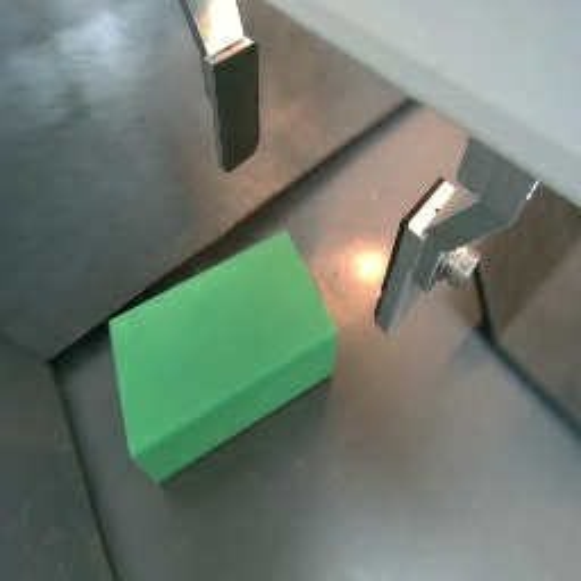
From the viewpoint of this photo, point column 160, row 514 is 17 cm away.
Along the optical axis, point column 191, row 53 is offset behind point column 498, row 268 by 3 cm.
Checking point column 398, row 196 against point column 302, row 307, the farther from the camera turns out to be point column 398, row 196.
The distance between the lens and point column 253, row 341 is 17 cm.
